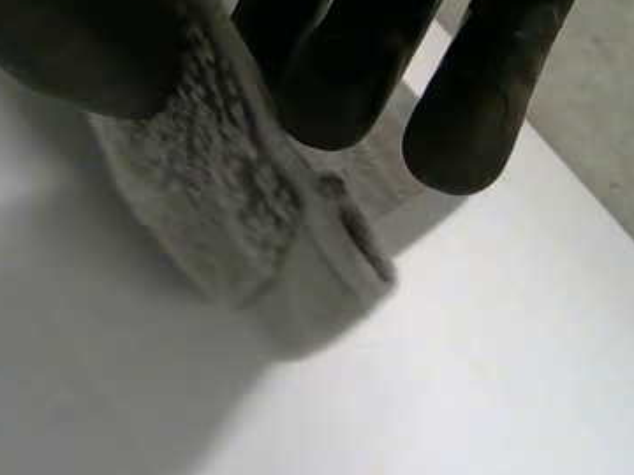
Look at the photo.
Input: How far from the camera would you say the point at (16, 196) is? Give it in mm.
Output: From the viewpoint of this photo, the point at (16, 196) is 193 mm away.
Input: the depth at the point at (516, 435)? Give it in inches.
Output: The z-distance from the camera to the point at (516, 435) is 12.2 in.
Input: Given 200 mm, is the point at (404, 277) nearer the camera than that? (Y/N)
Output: N
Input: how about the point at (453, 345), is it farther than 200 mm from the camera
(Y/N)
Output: Y
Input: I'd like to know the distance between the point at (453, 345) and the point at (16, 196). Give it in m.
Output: distance from the point at (453, 345) to the point at (16, 196) is roughly 0.199 m
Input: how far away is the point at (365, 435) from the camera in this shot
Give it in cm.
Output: The depth of the point at (365, 435) is 24.4 cm.
